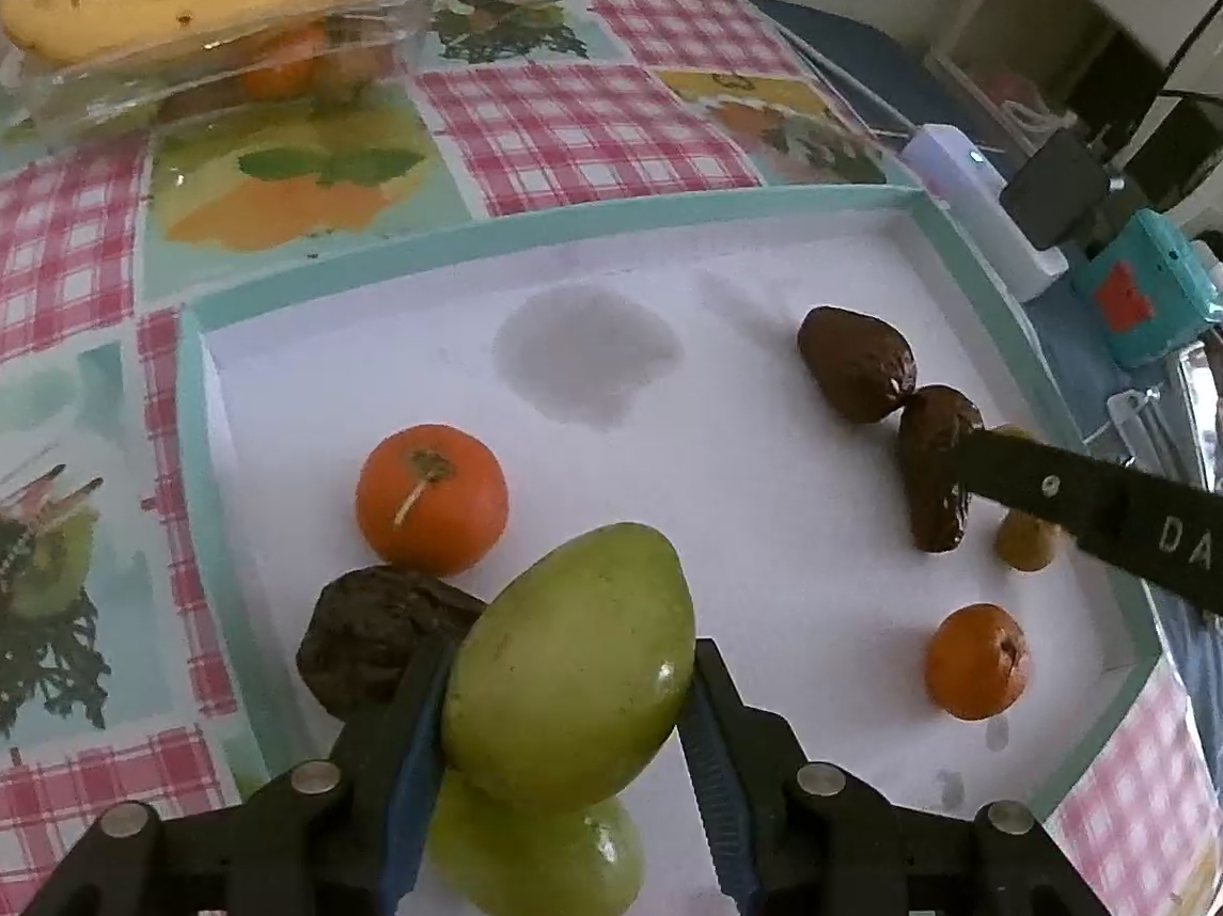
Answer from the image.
(1) If the robot picked up the green fruit at pixel <568, 681> and set it down at the tray at pixel <485, 329>, would the object move farther from the camera or closer to the camera?
1: closer
2: farther
Solution: 2
(2) Is the orange at pixel <977, 652> supposed to come closer to the camera or go farther from the camera to get to the green fruit at pixel <568, 681>?
1: closer
2: farther
Solution: 1
(3) For the tray at pixel <485, 329>, the stationary target, which direction must the orange at pixel <977, 652> be moved horizontally in the image?
1: right
2: left
Solution: 2
(4) In terms of width, is the green fruit at pixel <568, 681> smaller than 2 cm?
1: No
2: Yes
Solution: 1
(5) In this photo, which way must the green fruit at pixel <568, 681> travel vertically to reach the tray at pixel <485, 329>: up or down?
1: up
2: down
Solution: 1
